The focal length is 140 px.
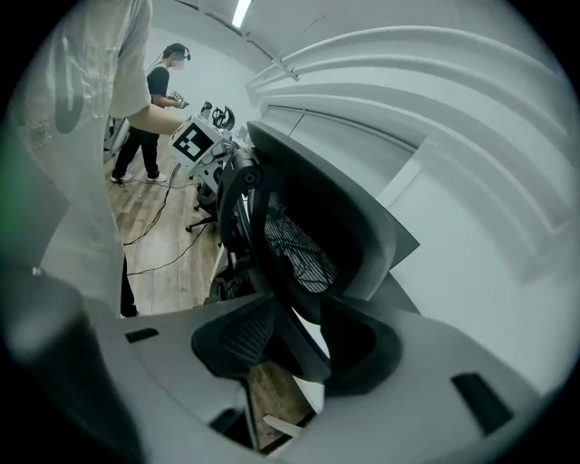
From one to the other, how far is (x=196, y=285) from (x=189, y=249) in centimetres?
35.4

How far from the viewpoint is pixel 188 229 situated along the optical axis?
1.170 m

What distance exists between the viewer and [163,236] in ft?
3.179

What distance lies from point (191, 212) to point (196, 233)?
322mm

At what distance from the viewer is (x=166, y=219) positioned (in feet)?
3.555

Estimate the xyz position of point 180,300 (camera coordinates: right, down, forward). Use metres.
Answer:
(-0.785, 0.507, 0.755)

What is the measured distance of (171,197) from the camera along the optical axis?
1.301 m

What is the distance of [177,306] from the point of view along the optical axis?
710 millimetres

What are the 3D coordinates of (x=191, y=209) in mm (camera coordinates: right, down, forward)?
(-1154, -229, 1382)

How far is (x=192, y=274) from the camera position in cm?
94.6

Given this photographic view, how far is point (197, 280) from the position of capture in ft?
3.078

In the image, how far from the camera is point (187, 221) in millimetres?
1244

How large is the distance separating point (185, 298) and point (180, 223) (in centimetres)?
77.4

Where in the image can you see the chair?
(308, 227)
